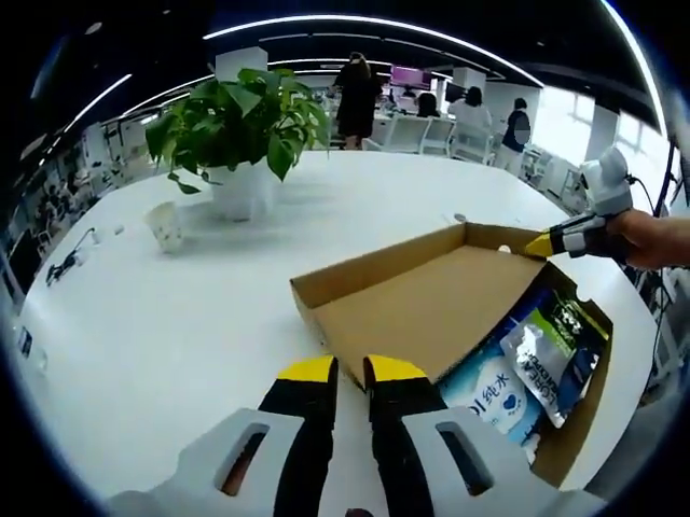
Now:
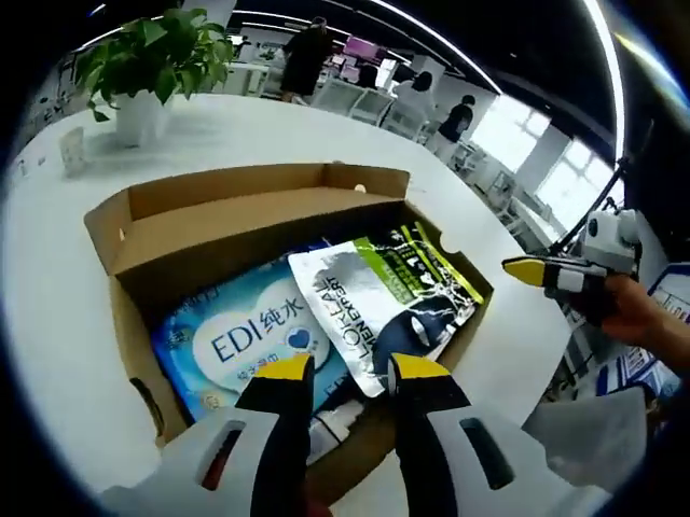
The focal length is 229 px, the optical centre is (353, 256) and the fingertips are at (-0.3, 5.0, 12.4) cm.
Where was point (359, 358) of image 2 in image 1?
[550, 404]
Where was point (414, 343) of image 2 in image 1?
[576, 383]
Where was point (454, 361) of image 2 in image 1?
[598, 391]
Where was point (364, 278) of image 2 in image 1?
[545, 344]
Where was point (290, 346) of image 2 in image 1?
[504, 409]
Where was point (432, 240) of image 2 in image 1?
[572, 295]
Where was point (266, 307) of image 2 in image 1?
[485, 385]
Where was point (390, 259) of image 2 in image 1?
[553, 321]
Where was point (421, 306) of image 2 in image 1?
[576, 355]
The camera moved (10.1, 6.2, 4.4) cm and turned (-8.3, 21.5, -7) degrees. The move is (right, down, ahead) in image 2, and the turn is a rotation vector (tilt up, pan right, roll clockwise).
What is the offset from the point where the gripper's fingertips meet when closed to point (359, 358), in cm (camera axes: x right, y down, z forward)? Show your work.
Match in image 1: (550, 404)
Lens distortion: too large to triangulate
Estimated depth ≈ 14.0 cm
Right of the camera ≈ 0.4 cm
Down from the camera ≈ 6.7 cm
From the fingertips = (right, down, depth) - fingertips = (0.4, 6.7, 14.0) - (-0.3, 5.0, 12.4) = (0.7, 1.7, 1.6) cm
Between the fingers? no
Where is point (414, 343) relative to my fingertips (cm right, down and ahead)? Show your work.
Match in image 1: (576, 383)
Lens distortion: too large to triangulate
Estimated depth ≈ 15.9 cm
Right of the camera ≈ 4.6 cm
Down from the camera ≈ 6.5 cm
From the fingertips = (right, down, depth) - fingertips = (4.6, 6.5, 15.9) - (-0.3, 5.0, 12.4) = (4.9, 1.5, 3.5) cm
Between the fingers? no
